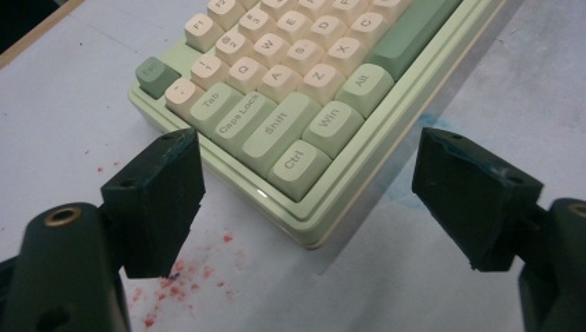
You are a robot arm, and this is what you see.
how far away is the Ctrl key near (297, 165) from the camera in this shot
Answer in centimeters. 11.9cm.
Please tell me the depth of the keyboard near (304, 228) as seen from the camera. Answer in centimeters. 11.6cm.
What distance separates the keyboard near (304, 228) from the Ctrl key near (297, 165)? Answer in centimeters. 2.5cm.
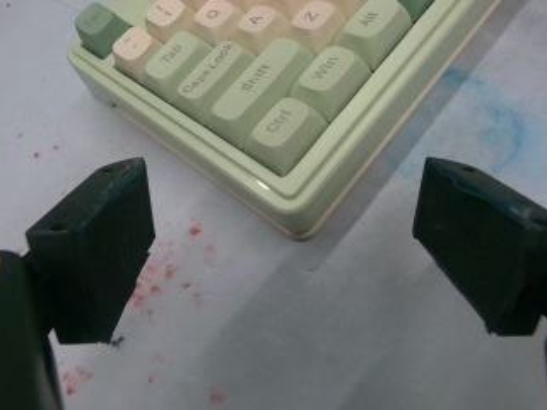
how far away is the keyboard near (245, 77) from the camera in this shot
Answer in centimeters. 12.5cm.
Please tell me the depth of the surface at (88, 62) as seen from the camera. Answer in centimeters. 16.0cm.
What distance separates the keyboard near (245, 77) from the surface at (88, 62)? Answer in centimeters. 8.2cm.
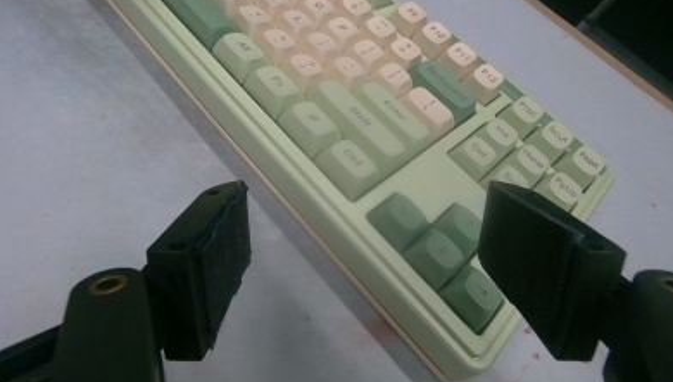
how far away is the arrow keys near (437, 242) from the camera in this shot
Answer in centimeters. 13.6cm.
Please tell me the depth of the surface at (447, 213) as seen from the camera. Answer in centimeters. 15.1cm.
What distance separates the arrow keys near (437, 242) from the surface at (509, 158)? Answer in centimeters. 7.0cm.
